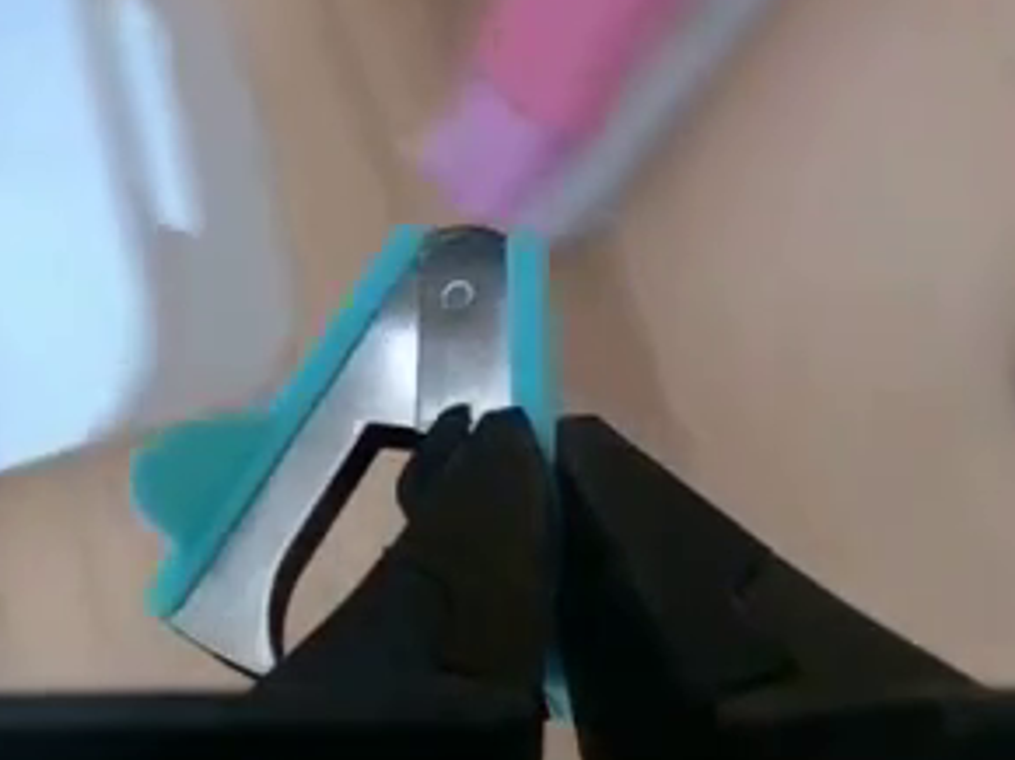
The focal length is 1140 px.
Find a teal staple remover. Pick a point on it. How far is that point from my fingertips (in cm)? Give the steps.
Where the fingertips would meet: pixel (551, 476), depth ≈ 11.0 cm
Teal staple remover: pixel (432, 341), depth ≈ 12.5 cm
Ahead = object depth - fingertip depth = 12.5 - 11.0 = 1.5 cm
Right of the fingertips ≈ -1.2 cm
Down from the fingertips ≈ -1.2 cm
Distance = √(ahead² + right² + down²) = √(1.5² + (-1.2)² + (-1.2)²) = 2.3 cm
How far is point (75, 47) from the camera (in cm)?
23.5
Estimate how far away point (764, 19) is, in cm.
26.5
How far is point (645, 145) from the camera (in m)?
0.264
